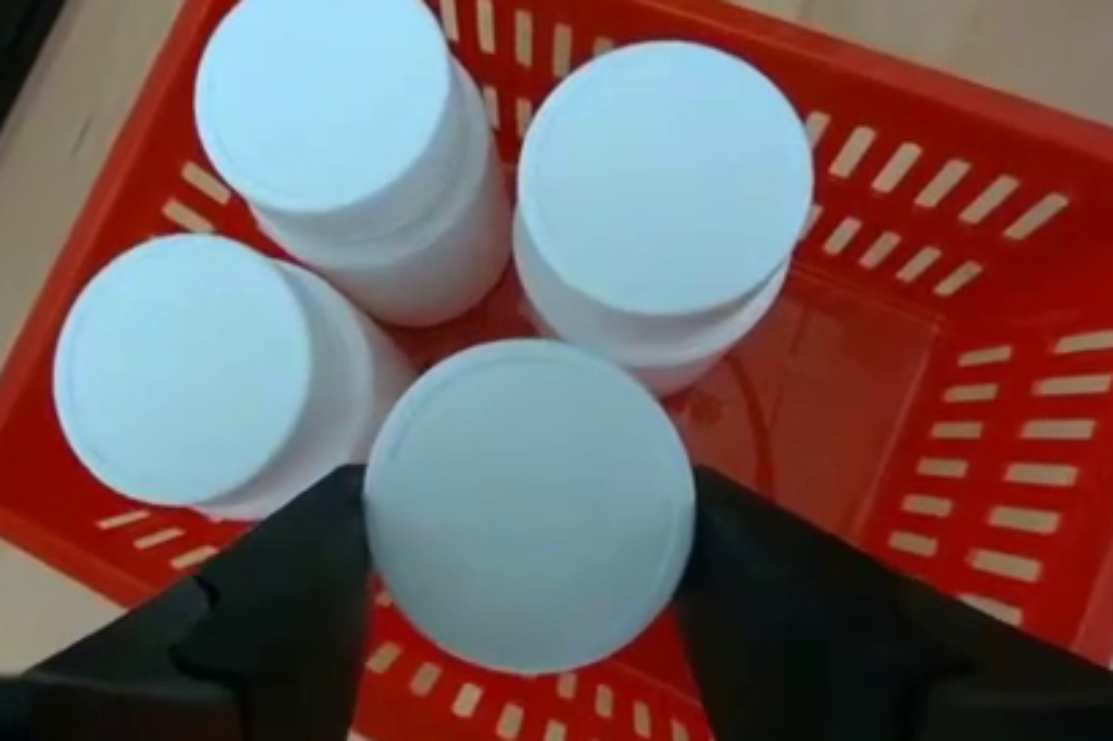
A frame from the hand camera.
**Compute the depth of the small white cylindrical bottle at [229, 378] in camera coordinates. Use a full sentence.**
The estimated depth of the small white cylindrical bottle at [229, 378] from the camera is 4 inches.

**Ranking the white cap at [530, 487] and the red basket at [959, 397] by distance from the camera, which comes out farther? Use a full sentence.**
Comparing the red basket at [959, 397] and the white cap at [530, 487], the more distant object is the red basket.

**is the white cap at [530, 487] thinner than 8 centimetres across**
Yep

